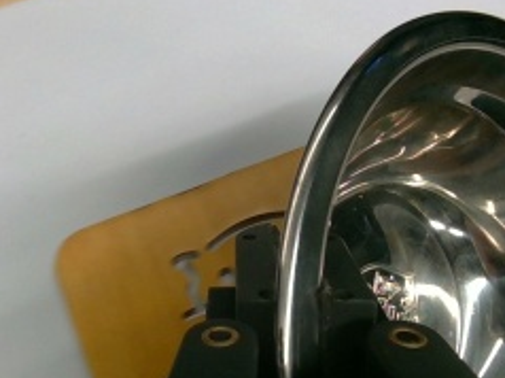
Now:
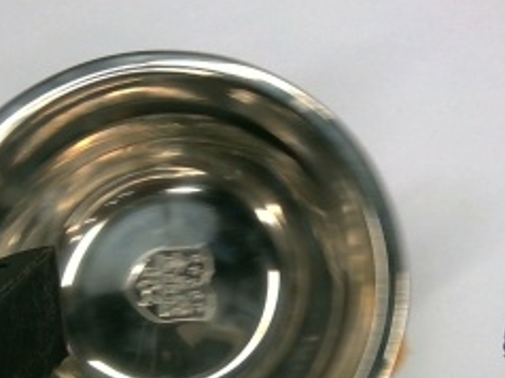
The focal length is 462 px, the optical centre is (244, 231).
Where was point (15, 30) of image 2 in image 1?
[162, 44]
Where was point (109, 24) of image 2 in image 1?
[259, 51]
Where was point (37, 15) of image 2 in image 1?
[185, 31]
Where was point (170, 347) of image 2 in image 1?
out of view
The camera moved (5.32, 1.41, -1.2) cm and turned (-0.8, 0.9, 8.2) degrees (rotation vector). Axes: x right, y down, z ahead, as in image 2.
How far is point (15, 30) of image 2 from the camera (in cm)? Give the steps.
Same point in image 1: (162, 44)
Lens distortion: small
With the camera's turn undone = (162, 44) rotated by (0.8, -0.9, -8.2) degrees = (127, 50)
Disparity in x = 127 - 15 = 112 px
Pixels from centre = 127 - 244 = -117 px
Depth = (focal length * move right - pixels from centre * move ahead) / disparity = (462 * 5.32 - (-117) * (-1.2)) / 112 = (2457.84 - 140.4) / 112 = 2317.44 / 112 = 20.7 cm
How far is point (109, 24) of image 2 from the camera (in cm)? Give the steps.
Same point in image 1: (259, 51)
Lens distortion: small
With the camera's turn undone = (259, 51) rotated by (0.8, -0.9, -8.2) degrees = (225, 44)
Disparity in x = 225 - 109 = 116 px
Pixels from centre = 225 - 244 = -19 px
Depth = (focal length * move right - pixels from centre * move ahead) / disparity = (462 * 5.32 - (-19) * (-1.2)) / 116 = (2457.84 - 22.8) / 116 = 2435.04 / 116 = 21.0 cm
